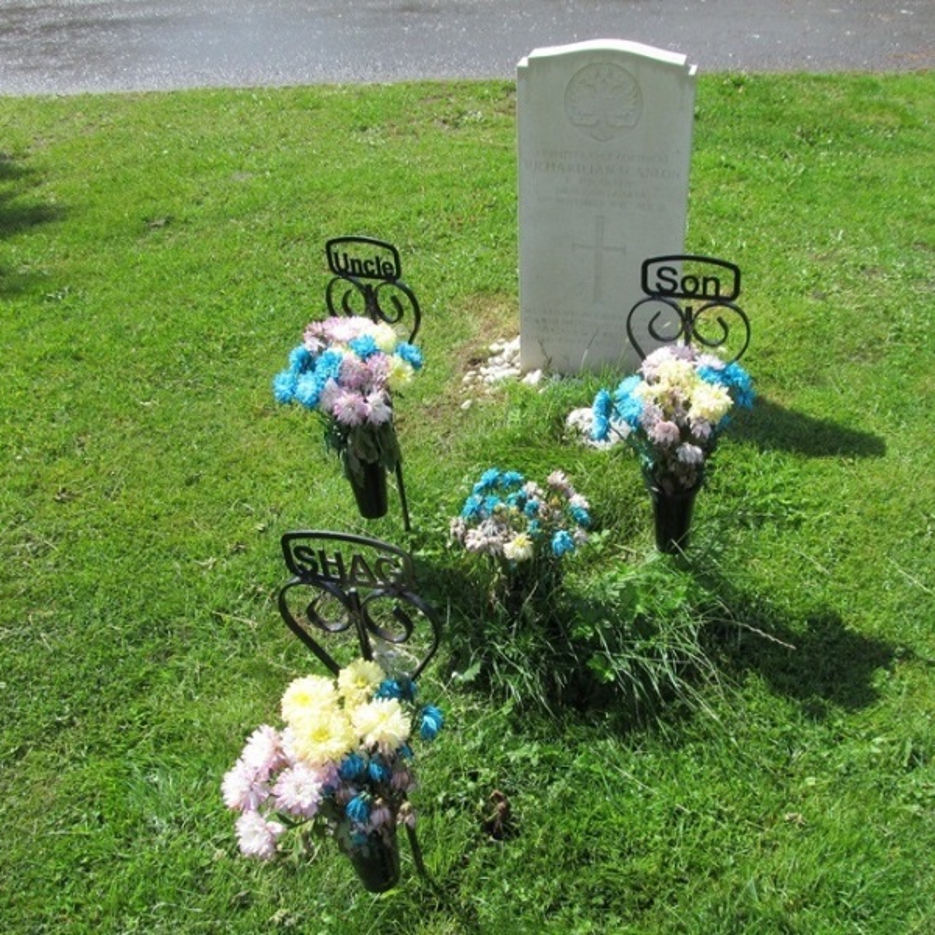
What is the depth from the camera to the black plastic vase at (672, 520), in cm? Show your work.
Opposite edges: (674, 493), (674, 553)
Real span across the line of sight ≈ 21.1 cm
Span in the image = 553 - 493 = 60 px
Focal length ≈ 990 px
Distance = focal length * real span / span in the image = 990 * 21.1 / 60 = 348.1 cm
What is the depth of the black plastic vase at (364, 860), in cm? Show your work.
Opposite edges: (372, 831), (372, 893)
Real span across the line of sight ≈ 15.3 cm
Span in the image = 893 - 831 = 62 px
Distance = focal length * real span / span in the image = 990 * 15.3 / 62 = 244.3 cm
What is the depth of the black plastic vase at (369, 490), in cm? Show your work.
Opposite edges: (363, 461), (367, 519)
Real span across the line of sight ≈ 21.1 cm
Span in the image = sqrt((367 - 363)^2 + (519 - 461)^2) = 58 px
Distance = focal length * real span / span in the image = 990 * 21.1 / 58 = 360.2 cm
